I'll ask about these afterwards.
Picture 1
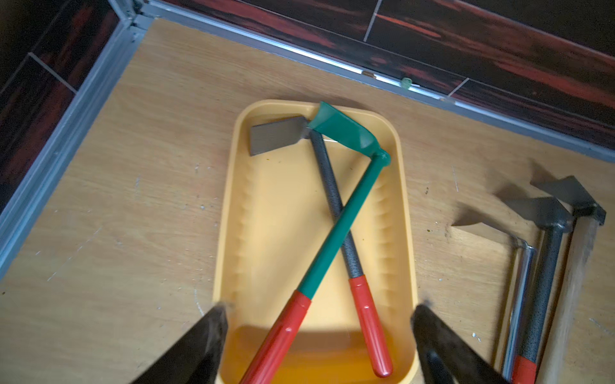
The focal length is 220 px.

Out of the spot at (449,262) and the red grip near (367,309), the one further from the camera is the spot at (449,262).
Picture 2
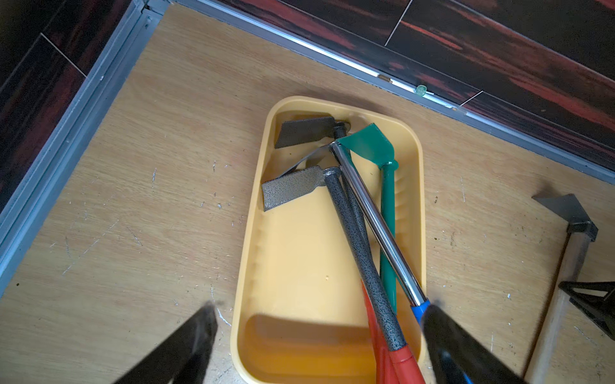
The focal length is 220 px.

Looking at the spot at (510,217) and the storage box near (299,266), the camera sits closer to the storage box near (299,266).
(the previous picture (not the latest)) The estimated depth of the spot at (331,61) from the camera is 0.45 meters.
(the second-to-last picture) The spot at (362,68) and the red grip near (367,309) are 0.43 meters apart.
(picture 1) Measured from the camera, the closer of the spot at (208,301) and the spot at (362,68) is the spot at (208,301).
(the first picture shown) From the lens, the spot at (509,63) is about 0.39 meters away.
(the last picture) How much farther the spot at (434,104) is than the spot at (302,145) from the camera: 0.10 meters.
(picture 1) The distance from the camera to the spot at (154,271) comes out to 0.30 meters.
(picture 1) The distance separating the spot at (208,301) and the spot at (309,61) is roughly 0.44 meters.
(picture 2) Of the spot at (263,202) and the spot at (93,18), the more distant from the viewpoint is the spot at (93,18).
